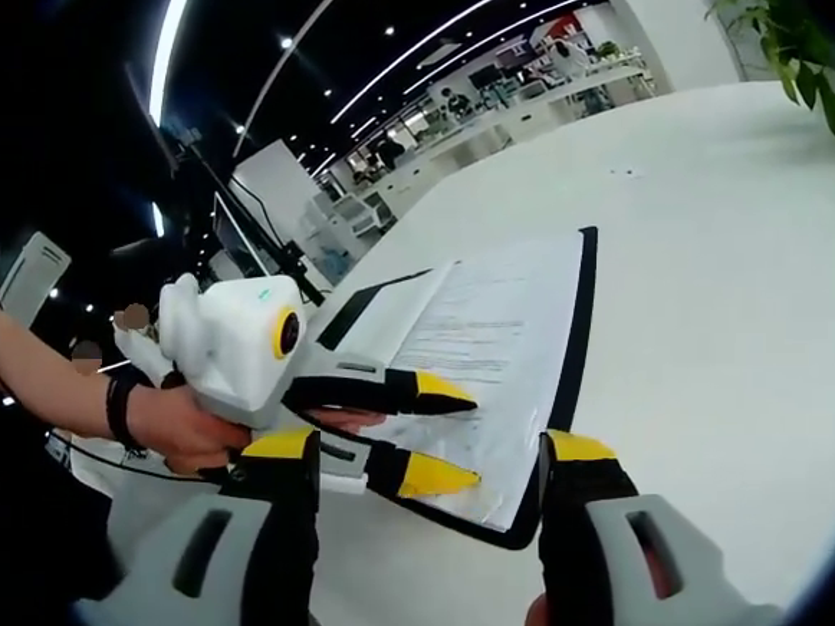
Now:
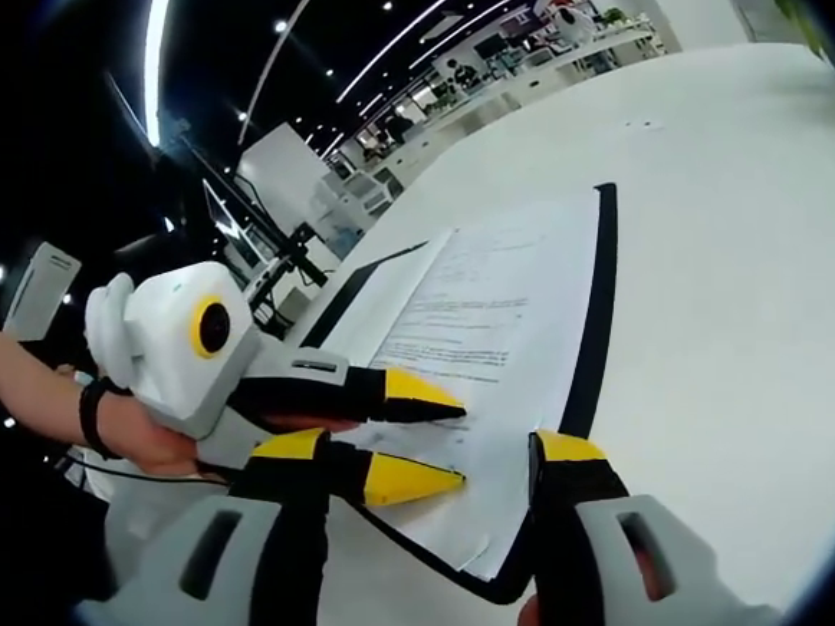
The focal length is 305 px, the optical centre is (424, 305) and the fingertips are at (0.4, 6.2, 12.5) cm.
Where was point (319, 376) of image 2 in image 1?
[362, 376]
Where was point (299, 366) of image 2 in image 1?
[344, 368]
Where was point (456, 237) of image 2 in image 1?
[458, 269]
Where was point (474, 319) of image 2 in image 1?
[478, 336]
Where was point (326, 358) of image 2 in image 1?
[367, 362]
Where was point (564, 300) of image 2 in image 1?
[552, 323]
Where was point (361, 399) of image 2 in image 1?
[396, 395]
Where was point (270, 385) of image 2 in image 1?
[320, 383]
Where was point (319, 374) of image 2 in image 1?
[362, 374]
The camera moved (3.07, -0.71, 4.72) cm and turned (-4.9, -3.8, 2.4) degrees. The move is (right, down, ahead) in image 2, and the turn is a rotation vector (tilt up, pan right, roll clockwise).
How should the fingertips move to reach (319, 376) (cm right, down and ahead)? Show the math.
Same point in image 1: (362, 376)
Lens distortion: small
With the camera's turn undone = (362, 376) rotated by (4.9, 3.8, -2.4) degrees = (386, 350)
Parallax in x = 386 − 319 = 67 px
Pixels from centre = 386 − 424 = -38 px
Depth = (focal length × move right − pixels from centre × move ahead) / parallax = (305 × 3.07 − (-38) × 4.72) / 67 = (936.35 − (-179.36)) / 67 = 1115.71 / 67 = 16.7 cm
Right of the camera ≈ -6.1 cm
Down from the camera ≈ 4.2 cm
From the fingertips = (right, down, depth) − fingertips = (-6.1, 4.2, 16.7) − (0.4, 6.2, 12.5) = (-6.5, -2.0, 4.2) cm
Would closing now pinch that exact spot? no
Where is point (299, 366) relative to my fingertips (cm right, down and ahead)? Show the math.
Same point in image 1: (344, 368)
Lens distortion: small
With the camera's turn undone = (344, 368) rotated by (4.9, 3.8, -2.4) degrees = (368, 343)
Parallax in x = 368 − 299 = 69 px
Pixels from centre = 368 − 424 = -56 px
Depth = (focal length × move right − pixels from centre × move ahead) / parallax = (305 × 3.07 − (-56) × 4.72) / 69 = (936.35 − (-264.32)) / 69 = 1200.67 / 69 = 17.4 cm
Right of the camera ≈ -7.7 cm
Down from the camera ≈ 3.8 cm
From the fingertips = (right, down, depth) − fingertips = (-7.7, 3.8, 17.4) − (0.4, 6.2, 12.5) = (-8.1, -2.4, 4.9) cm
Would closing now pinch that exact spot? no
